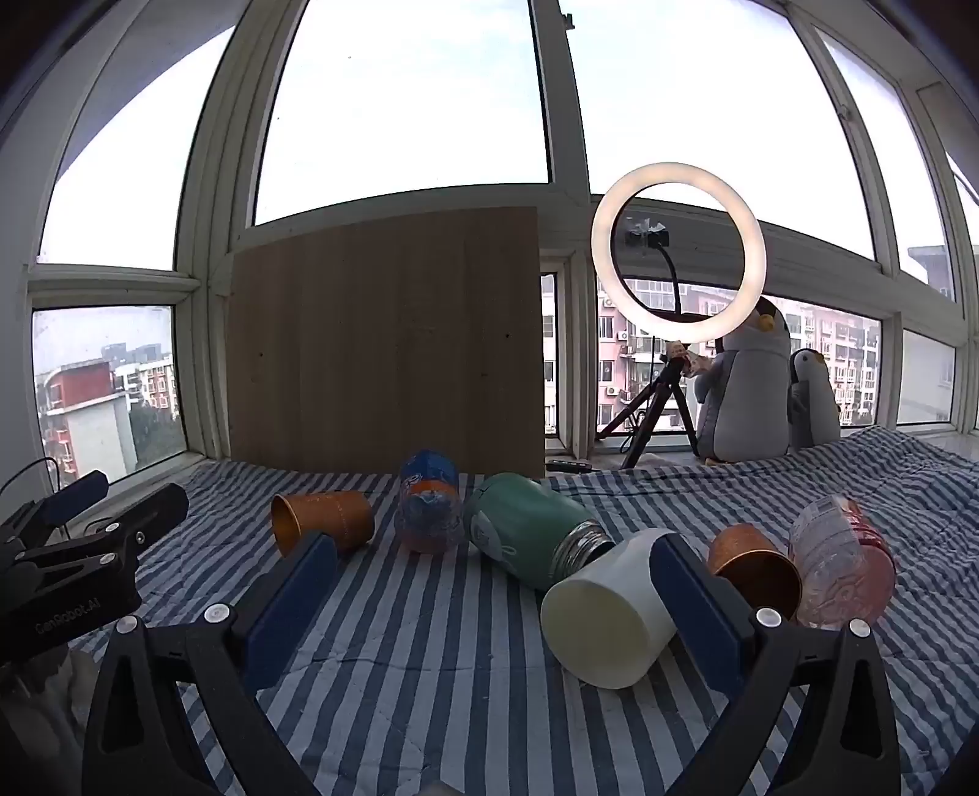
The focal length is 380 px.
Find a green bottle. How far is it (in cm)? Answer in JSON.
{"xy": [542, 537], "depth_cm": 25.7}
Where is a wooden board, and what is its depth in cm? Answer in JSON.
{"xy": [379, 341], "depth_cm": 53.6}
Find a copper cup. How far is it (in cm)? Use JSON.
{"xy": [341, 515], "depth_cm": 31.3}
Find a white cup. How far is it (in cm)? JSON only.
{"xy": [606, 623], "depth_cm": 17.0}
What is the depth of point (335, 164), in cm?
54.3
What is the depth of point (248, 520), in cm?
37.4
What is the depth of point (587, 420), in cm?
61.0
